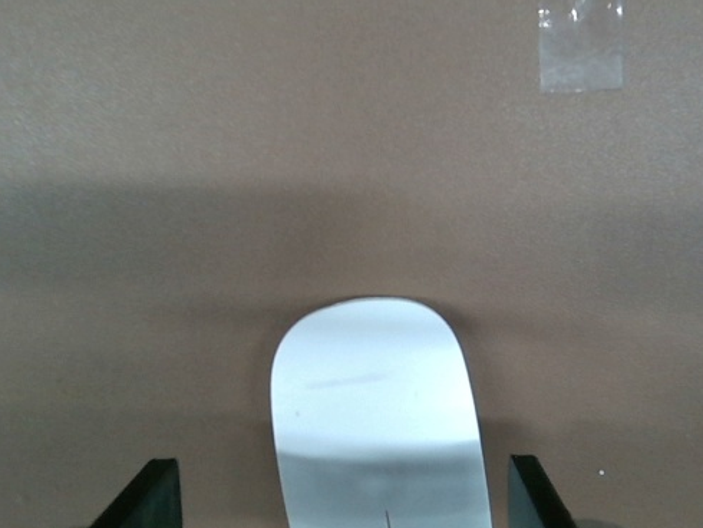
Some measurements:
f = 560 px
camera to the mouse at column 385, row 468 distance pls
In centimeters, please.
16.4
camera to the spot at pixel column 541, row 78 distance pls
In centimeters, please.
15.2
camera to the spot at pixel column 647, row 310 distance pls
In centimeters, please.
16.1
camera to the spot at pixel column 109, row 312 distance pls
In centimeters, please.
17.3
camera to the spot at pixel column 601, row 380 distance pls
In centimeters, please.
16.6
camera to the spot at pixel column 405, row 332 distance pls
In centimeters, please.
16.2
